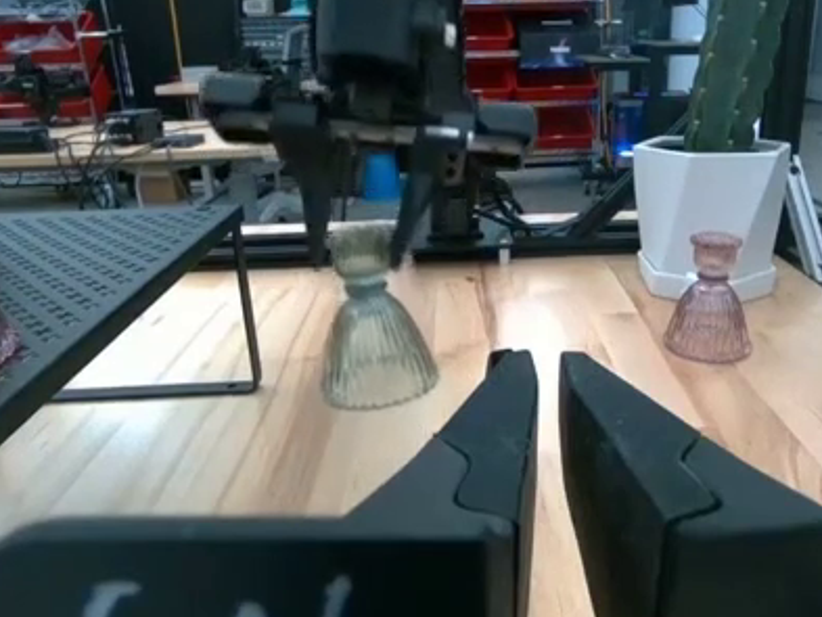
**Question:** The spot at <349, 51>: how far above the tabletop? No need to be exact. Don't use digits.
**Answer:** Two hundred thirty-eight millimetres

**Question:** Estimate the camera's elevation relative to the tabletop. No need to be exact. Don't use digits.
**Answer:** Two hundred forty-four millimetres

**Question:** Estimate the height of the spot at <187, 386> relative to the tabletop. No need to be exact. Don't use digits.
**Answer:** Zero millimetres

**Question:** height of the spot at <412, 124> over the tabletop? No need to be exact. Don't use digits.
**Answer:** One hundred ninety-seven millimetres

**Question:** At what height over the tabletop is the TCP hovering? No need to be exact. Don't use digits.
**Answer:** One hundred eighty-nine millimetres

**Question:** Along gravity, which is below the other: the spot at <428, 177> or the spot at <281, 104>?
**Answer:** The spot at <428, 177>

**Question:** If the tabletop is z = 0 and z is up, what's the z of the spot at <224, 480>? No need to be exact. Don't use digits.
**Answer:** Zero millimetres

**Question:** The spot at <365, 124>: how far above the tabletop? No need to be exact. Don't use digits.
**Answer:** One hundred ninety-eight millimetres

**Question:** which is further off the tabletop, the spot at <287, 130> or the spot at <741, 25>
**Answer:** The spot at <741, 25>

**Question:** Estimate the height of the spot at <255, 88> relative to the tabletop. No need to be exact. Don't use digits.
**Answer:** Two hundred twenty millimetres

